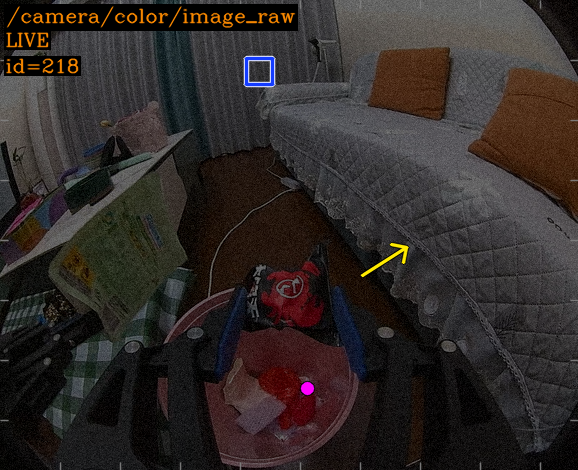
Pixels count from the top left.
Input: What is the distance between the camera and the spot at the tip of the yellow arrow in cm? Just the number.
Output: 38.0
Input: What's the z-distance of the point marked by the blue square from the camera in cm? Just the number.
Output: 163.1
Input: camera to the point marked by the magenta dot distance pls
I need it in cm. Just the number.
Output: 39.2
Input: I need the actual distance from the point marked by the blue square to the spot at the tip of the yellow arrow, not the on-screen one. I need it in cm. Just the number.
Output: 205.7
